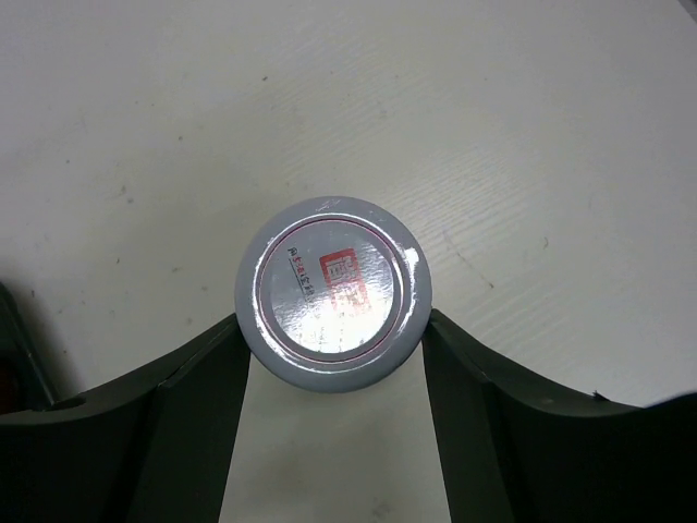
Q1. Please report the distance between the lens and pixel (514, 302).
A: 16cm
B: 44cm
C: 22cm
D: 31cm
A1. C: 22cm

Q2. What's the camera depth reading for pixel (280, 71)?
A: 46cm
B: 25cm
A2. B: 25cm

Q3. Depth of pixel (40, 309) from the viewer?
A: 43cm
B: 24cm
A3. B: 24cm

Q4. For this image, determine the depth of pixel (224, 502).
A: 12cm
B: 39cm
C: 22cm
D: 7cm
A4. C: 22cm

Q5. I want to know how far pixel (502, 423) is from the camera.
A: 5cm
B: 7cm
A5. B: 7cm

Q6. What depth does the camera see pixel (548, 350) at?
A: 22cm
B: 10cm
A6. A: 22cm

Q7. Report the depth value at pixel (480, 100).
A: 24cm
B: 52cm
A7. A: 24cm

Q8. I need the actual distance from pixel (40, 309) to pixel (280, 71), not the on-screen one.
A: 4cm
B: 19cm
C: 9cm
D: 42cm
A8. B: 19cm

